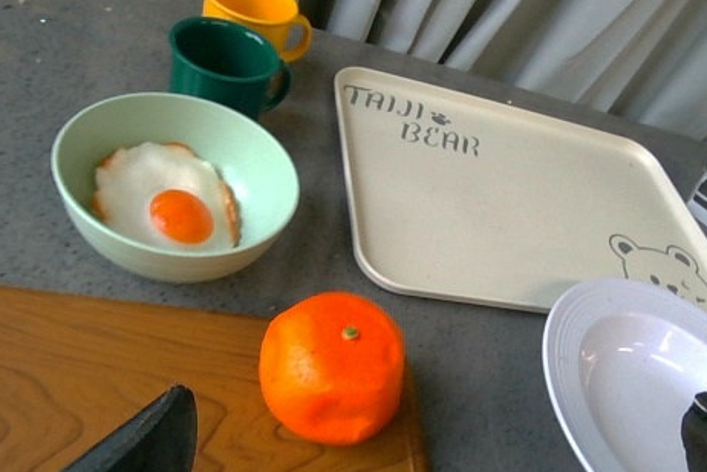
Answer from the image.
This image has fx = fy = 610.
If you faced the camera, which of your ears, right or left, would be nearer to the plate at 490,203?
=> Left
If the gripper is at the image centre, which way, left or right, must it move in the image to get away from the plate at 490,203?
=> Left
